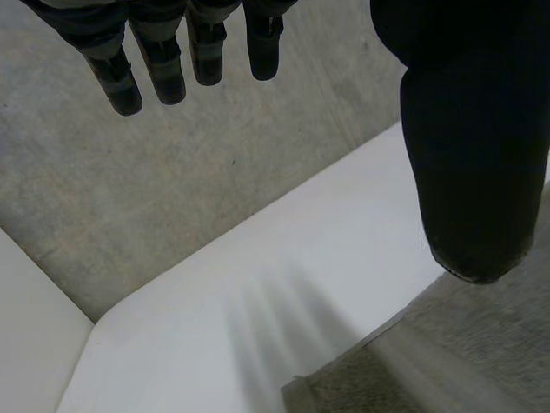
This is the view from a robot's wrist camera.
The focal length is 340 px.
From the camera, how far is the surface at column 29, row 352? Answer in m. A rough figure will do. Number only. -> 0.42
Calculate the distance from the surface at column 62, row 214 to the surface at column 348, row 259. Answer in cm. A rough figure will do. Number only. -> 46
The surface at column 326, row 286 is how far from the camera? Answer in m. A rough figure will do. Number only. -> 0.34
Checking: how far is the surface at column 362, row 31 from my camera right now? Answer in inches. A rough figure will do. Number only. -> 23
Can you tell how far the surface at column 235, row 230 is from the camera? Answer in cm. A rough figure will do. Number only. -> 60
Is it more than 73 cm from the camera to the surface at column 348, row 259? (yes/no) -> No.
